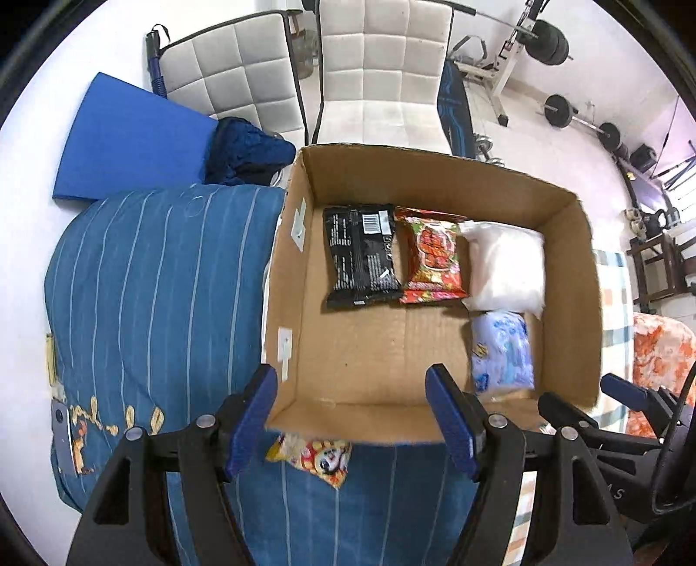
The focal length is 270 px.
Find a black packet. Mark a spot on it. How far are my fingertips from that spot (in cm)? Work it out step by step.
Where the fingertips would meet: at (350, 364), depth ≈ 13.1 cm
Black packet: at (361, 257), depth ≈ 29.1 cm
Forward = object depth - fingertip depth = 29.1 - 13.1 = 16.0 cm
Right of the fingertips ≈ 1.2 cm
Down from the fingertips ≈ -7.7 cm
Total distance = √(forward² + right² + down²) = √(16.0² + 1.2² + (-7.7)²) = 17.8 cm
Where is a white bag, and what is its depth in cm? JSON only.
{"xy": [505, 266], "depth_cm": 25.4}
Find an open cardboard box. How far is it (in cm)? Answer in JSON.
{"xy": [361, 348], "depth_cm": 29.6}
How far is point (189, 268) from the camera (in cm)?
30.7
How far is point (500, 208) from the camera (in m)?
0.286
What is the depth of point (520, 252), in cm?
25.7
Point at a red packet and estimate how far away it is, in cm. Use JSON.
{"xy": [433, 257], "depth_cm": 28.3}
